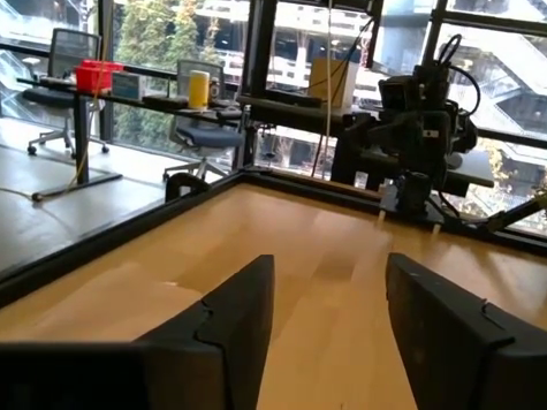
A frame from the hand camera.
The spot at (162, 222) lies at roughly 57.9 centimeters from the camera.
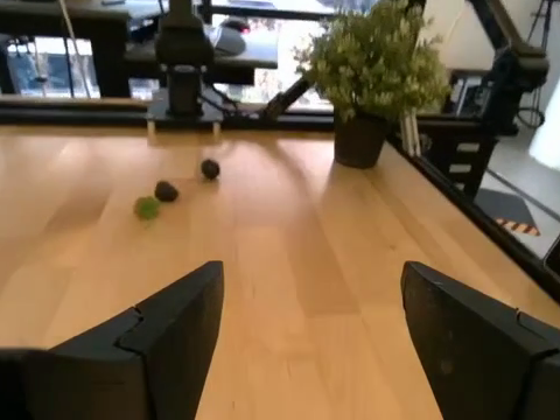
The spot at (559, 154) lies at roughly 282.4 centimeters from the camera.
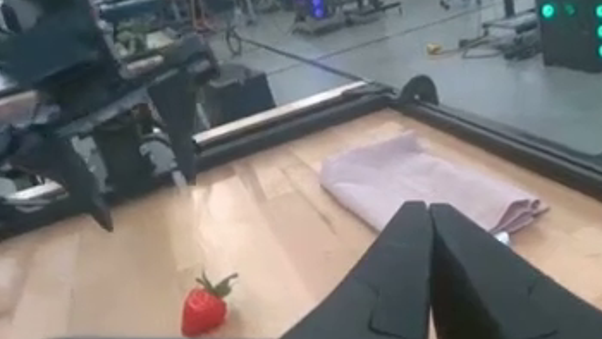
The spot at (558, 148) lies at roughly 50.5 centimeters from the camera.
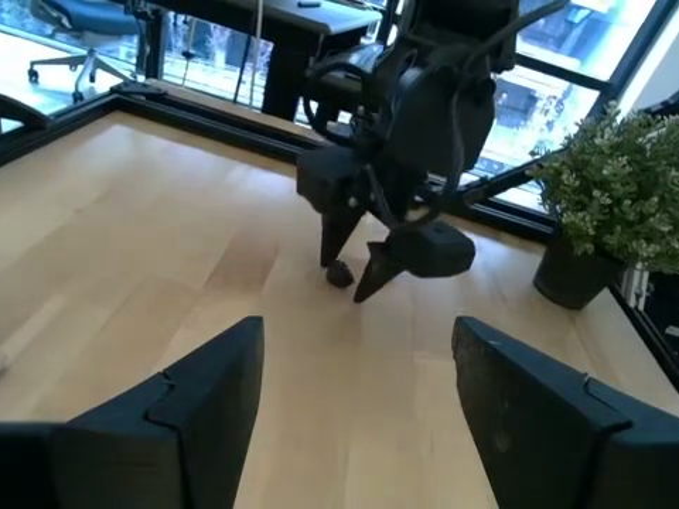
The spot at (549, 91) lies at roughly 321.4 centimeters from the camera.
